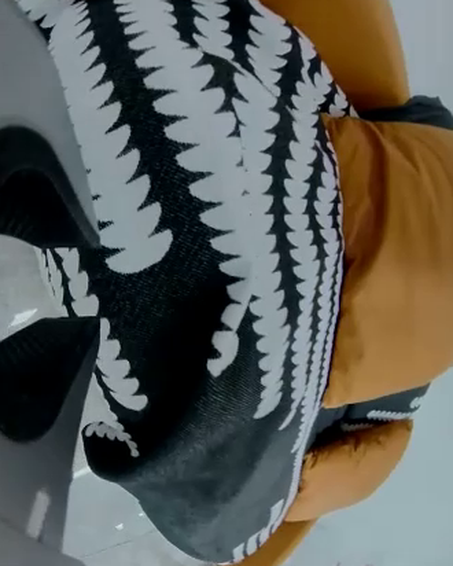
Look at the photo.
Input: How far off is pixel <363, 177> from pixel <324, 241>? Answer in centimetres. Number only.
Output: 12.8
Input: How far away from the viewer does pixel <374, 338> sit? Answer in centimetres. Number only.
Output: 31.2
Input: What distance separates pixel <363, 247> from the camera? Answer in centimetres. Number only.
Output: 27.8
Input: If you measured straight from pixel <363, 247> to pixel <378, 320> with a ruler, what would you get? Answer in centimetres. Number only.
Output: 12.2
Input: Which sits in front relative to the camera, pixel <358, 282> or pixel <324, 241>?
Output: pixel <324, 241>
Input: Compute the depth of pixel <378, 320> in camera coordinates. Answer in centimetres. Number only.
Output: 30.1
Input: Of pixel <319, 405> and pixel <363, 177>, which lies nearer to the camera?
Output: pixel <363, 177>
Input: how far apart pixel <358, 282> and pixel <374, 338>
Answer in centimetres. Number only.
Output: 10.7
